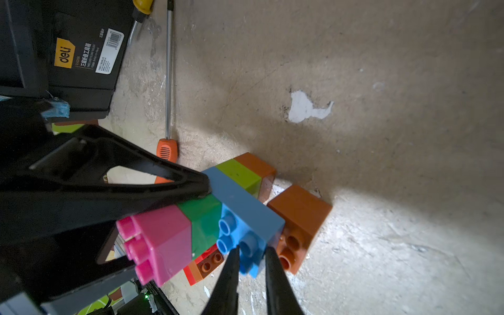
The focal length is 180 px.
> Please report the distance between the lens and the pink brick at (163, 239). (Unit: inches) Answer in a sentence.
From the viewpoint of this photo, the pink brick at (163, 239) is 3 in away.
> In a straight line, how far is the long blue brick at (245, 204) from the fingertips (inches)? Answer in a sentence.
The gap from the gripper tips to the long blue brick at (245, 204) is around 1 in.
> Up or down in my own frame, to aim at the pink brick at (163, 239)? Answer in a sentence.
To be aimed dead at the pink brick at (163, 239), I should move in my camera view up.
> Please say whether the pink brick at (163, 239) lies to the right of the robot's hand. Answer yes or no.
no
